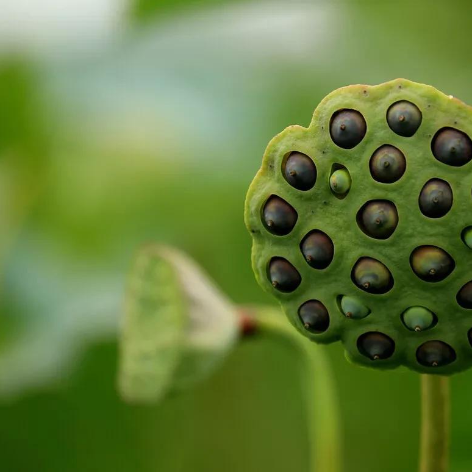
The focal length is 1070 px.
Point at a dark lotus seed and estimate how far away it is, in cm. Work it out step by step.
Position in the image: (432, 263)
Edges: (410, 257), (454, 269)
Apparent span = √((454 − 410)² + (269 − 257)²) = 46 px
Actual span ≈ 1.4 cm
Depth = focal length × actual span ÷ apparent span = 1070 × 1.4 ÷ 46 = 32.6 cm
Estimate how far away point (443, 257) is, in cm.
33.5
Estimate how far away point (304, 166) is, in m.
0.338
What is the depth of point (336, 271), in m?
0.349
